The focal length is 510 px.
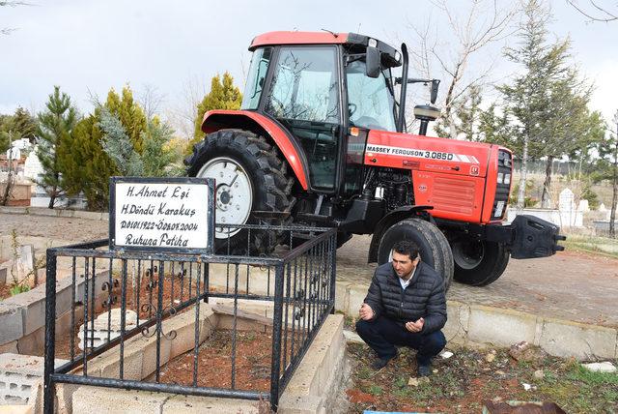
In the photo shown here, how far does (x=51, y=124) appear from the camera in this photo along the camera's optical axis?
525 inches

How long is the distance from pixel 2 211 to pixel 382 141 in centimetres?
1087

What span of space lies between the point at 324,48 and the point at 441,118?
50.3ft

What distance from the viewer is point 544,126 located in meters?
28.3

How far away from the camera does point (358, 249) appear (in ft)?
27.2

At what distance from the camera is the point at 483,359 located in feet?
14.2

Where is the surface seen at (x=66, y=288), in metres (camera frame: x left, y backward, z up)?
(2.03, -4.23, -0.68)

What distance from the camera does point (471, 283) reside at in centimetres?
568

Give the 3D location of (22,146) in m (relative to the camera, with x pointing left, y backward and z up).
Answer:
(12.13, -21.44, 2.56)

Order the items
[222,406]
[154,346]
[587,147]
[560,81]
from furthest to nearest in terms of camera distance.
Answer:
[587,147] → [560,81] → [154,346] → [222,406]

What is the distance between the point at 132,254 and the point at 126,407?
2.39 ft

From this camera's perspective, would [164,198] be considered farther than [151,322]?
No

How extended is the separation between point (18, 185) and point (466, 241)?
14.8 meters

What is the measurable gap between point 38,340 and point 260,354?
1774 millimetres

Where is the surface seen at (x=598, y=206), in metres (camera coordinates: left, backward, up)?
(-19.84, -34.72, 0.03)

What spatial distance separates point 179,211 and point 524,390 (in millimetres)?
2916

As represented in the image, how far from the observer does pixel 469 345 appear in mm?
4496

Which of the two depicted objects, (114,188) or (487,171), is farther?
(487,171)

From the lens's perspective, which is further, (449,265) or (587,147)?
(587,147)

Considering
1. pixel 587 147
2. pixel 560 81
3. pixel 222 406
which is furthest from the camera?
pixel 587 147

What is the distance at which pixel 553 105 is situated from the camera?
27969 millimetres

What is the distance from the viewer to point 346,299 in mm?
4922

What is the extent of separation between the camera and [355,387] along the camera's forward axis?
3795mm
